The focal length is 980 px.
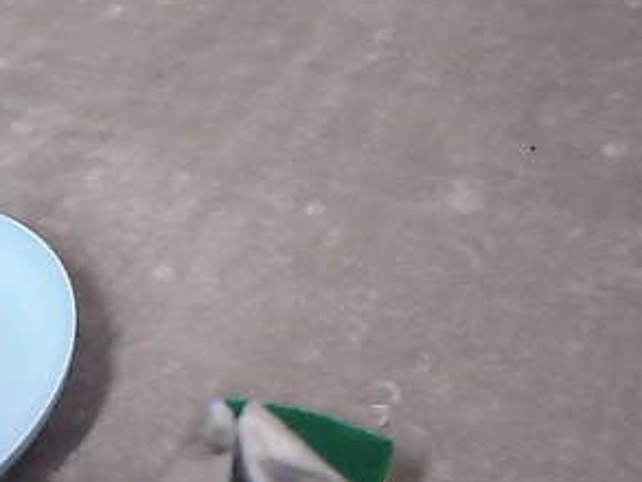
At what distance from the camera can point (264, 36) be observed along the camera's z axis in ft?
2.03

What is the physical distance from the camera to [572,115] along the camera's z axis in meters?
0.55

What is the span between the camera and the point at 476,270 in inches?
18.38

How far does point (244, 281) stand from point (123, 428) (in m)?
0.10

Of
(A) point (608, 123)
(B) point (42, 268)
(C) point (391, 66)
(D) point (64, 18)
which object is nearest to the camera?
(B) point (42, 268)

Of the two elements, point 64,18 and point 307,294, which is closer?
point 307,294

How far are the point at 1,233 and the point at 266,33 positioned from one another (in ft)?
0.77

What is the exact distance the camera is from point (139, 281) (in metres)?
0.47

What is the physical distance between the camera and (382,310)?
0.45 m

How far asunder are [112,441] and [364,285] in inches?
5.38

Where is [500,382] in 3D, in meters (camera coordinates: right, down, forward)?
(0.074, 0.059, 0.420)

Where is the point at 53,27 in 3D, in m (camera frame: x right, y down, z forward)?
(-0.174, -0.140, 0.635)

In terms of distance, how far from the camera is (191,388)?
42.1 centimetres

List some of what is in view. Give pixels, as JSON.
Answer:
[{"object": "cloth", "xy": [336, 463]}]

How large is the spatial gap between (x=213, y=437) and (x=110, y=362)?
324 mm

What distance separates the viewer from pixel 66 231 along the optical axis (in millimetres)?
495

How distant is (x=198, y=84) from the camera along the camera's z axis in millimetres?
583

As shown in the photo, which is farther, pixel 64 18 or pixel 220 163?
pixel 64 18
